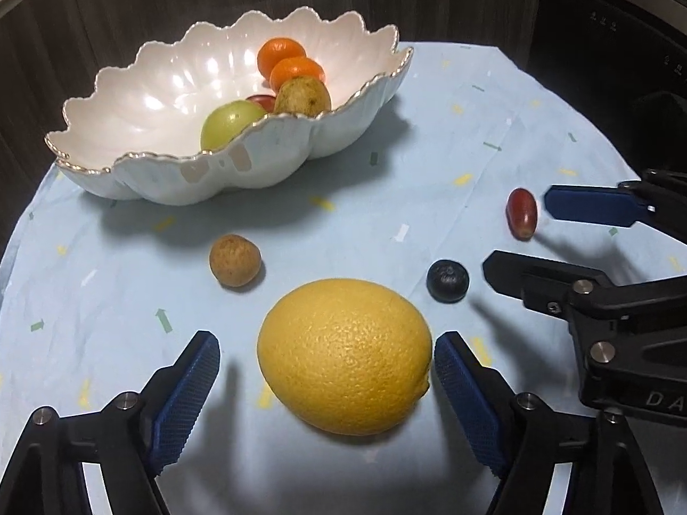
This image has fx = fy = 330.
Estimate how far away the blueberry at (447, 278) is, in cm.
15.7
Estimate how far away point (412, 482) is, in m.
0.098
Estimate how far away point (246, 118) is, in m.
0.174
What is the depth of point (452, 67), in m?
0.316
